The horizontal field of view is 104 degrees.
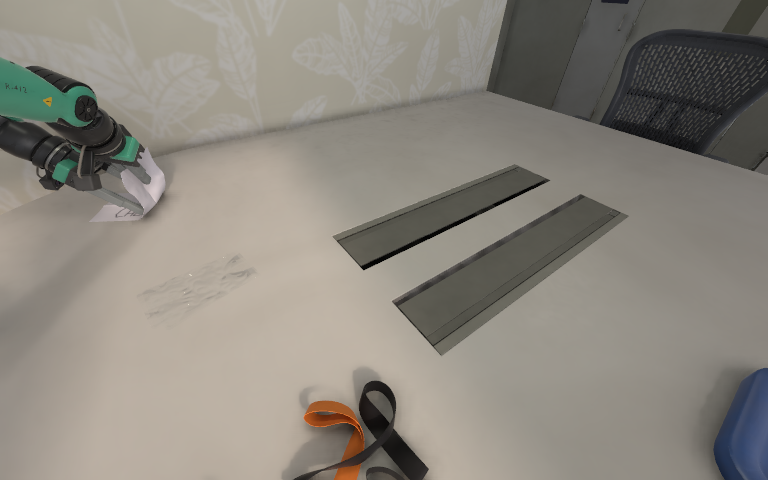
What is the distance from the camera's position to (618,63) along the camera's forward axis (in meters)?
2.573

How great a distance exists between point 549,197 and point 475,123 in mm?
531

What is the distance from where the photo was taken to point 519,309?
49.0 cm

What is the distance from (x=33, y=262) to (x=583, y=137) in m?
1.504

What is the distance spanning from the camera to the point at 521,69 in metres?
3.234

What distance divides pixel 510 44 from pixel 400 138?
310.5 cm

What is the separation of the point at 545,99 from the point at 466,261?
3338mm

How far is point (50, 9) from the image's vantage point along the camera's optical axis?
631mm

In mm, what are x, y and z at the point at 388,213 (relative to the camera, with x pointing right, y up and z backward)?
(10, 60, -684)

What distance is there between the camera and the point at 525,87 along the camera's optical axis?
3268 millimetres

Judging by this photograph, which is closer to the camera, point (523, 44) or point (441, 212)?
point (441, 212)

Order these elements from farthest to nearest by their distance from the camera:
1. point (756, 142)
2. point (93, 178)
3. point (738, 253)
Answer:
point (756, 142) → point (738, 253) → point (93, 178)

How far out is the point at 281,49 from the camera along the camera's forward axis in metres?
0.918

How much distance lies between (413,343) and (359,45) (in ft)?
3.404

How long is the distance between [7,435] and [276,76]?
0.959m

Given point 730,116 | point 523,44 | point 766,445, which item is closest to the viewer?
point 766,445

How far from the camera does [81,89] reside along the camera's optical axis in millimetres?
399

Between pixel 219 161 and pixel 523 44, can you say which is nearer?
pixel 219 161

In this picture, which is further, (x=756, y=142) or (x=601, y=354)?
(x=756, y=142)

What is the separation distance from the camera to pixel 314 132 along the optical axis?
3.397ft

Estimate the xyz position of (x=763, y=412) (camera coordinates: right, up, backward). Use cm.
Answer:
(44.9, -20.4, -35.8)

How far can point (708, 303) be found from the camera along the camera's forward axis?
0.514 metres

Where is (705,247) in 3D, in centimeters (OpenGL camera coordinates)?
(67.0, -1.6, -63.0)
